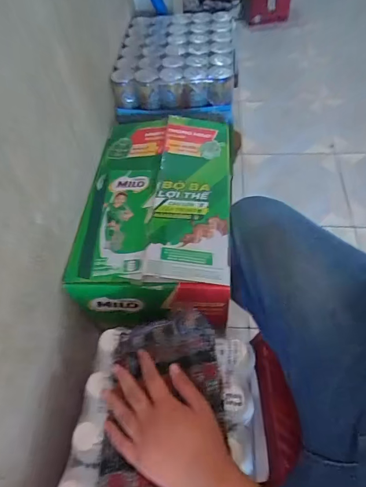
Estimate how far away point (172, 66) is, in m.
0.724
